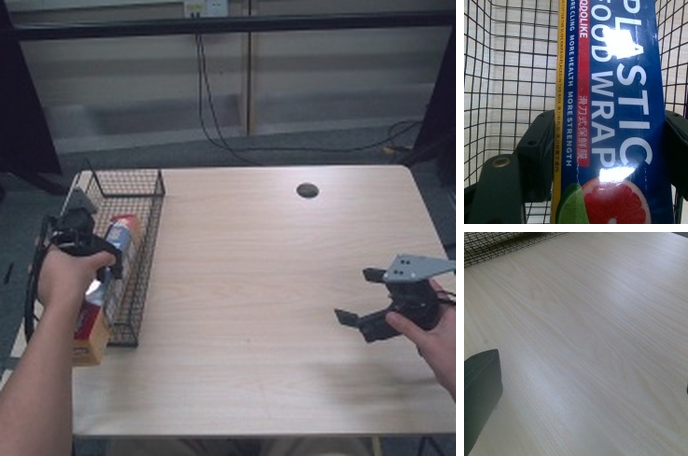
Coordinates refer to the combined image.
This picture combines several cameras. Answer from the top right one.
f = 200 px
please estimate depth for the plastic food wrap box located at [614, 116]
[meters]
Estimated at 0.078 m.
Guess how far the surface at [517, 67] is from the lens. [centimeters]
Estimated at 18.9 cm.
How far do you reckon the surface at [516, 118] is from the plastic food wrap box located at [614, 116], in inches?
I'd say 5.3 in.
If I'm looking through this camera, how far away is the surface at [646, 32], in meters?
It's roughly 0.092 m from the lens.
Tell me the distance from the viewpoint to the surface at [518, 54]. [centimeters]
18.8 cm.
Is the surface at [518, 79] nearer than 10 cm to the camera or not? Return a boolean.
False
